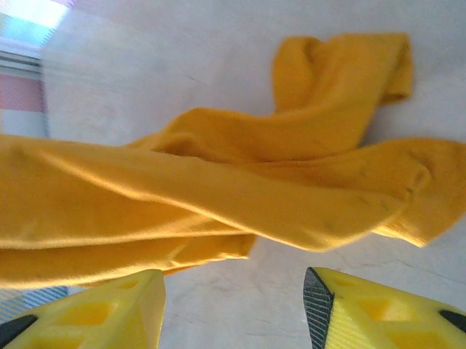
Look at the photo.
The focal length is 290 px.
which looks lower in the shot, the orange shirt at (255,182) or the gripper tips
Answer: In the shot, the gripper tips appear lower than the orange shirt at (255,182).
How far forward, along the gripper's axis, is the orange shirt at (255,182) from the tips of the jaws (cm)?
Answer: 10.0 centimetres.
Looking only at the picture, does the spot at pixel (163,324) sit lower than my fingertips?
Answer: Yes.
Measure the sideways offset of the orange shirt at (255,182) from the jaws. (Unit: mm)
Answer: Best guess: 15 millimetres right.
